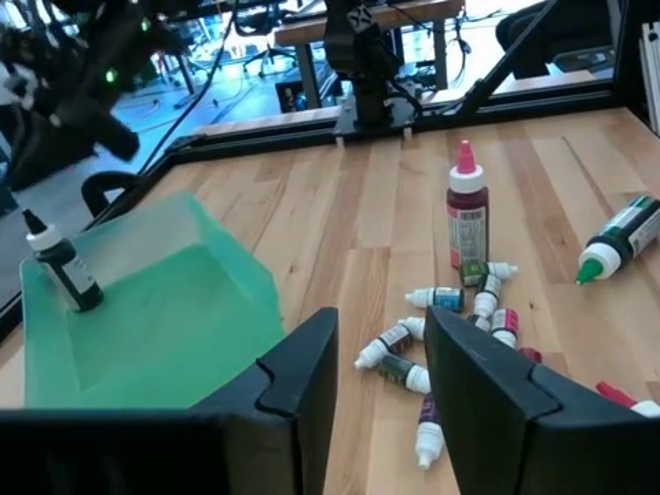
### The placed bottle at pixel (63, 270): still ahead of the fingertips after they advance 47 centimetres in the direction they face? Yes or no?
no

### Give the lateral move that would center the gripper on the placed bottle at pixel (63, 270).
Approximately 29.3 centimetres to the left.

